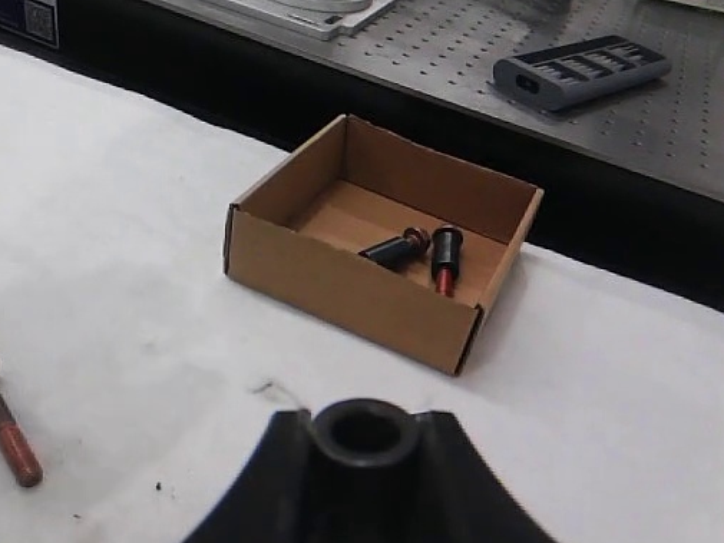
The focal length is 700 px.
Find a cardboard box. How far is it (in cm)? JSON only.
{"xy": [359, 184], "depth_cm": 52.3}
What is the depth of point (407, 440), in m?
0.106
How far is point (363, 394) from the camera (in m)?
0.370
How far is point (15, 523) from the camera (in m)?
0.275
